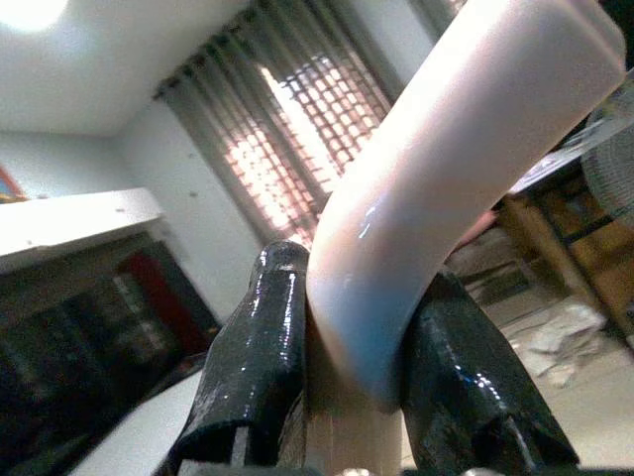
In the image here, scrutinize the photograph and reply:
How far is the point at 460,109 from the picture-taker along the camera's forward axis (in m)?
0.060

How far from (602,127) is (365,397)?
1057 mm

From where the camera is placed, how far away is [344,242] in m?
0.067

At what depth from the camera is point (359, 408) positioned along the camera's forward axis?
7.1cm

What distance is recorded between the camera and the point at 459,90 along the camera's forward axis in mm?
60

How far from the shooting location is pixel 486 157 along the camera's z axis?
0.061 metres

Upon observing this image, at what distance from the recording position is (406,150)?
0.206 ft

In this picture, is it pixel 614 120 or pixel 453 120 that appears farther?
pixel 614 120

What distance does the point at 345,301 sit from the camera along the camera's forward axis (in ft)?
0.218

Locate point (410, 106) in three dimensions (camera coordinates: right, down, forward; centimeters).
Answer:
(1.5, -2.1, 6.5)

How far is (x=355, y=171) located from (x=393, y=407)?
43mm

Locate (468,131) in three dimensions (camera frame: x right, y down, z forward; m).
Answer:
(0.023, -0.015, 0.060)

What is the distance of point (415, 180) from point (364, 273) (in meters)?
0.017

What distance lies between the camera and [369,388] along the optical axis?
0.069 metres

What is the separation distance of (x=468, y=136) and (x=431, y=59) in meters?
0.016

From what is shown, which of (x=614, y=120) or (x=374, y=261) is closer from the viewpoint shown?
(x=374, y=261)

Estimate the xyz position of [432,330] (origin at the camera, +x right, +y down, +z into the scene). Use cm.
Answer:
(1.7, 1.5, 6.1)

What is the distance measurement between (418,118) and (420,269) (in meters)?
0.024

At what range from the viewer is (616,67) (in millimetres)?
61
